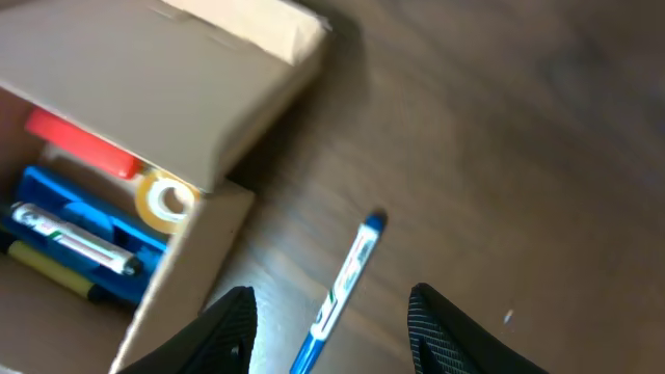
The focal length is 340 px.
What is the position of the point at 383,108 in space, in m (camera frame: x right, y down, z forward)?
(0.043, -0.061, 0.266)

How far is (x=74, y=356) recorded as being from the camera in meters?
0.210

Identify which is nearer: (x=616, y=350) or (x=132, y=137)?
(x=132, y=137)

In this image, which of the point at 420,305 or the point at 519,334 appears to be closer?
the point at 420,305

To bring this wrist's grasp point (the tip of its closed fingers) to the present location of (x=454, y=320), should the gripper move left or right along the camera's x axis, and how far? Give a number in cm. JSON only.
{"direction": "right", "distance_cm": 2.7}

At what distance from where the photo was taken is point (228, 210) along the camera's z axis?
0.720 ft

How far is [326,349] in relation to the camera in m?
0.269

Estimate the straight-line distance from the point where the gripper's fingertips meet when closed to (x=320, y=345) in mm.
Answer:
187

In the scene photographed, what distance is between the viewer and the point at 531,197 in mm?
257

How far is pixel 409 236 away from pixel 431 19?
6.75 inches

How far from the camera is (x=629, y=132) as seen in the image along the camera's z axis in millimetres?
251

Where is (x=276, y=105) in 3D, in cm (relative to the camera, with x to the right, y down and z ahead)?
(-3.4, -5.2, 21.9)

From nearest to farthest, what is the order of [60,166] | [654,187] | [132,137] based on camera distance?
1. [132,137]
2. [654,187]
3. [60,166]

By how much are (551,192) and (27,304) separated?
1.267ft

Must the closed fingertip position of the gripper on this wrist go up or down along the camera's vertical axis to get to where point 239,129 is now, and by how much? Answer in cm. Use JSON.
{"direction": "up", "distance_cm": 6.5}

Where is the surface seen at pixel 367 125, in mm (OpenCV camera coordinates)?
(30, -48, 267)

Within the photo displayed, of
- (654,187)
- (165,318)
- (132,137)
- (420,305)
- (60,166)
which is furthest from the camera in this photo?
(60,166)

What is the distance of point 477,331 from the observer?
6.8 centimetres

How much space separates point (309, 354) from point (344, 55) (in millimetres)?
237

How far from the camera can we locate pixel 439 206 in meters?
0.262

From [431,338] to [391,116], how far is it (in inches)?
8.36

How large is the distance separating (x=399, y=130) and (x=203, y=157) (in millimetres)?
151

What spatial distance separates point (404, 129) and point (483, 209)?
8.7 cm

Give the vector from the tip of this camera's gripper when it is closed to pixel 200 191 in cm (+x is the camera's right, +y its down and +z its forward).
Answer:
(-7.0, -3.1, 8.7)

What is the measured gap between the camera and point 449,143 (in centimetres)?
26.2

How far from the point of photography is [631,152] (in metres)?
0.251
